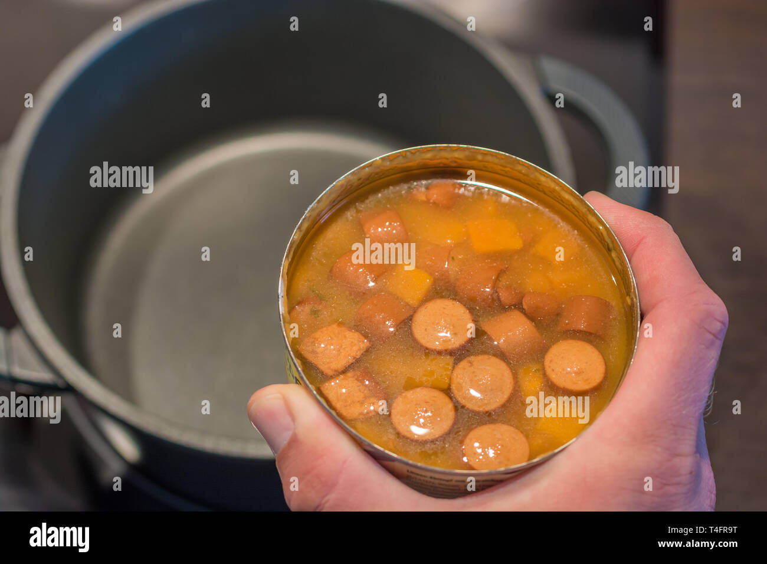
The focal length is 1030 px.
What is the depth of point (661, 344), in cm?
30.2
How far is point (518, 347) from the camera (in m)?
0.288
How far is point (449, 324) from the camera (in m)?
0.291
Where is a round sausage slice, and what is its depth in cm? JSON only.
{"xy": [482, 382], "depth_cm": 28.4}
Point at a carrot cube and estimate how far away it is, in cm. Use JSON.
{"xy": [494, 235], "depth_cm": 30.6}
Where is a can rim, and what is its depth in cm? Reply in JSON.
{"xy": [385, 451], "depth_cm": 26.6}
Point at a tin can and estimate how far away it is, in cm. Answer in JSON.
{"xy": [493, 179], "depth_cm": 31.5}
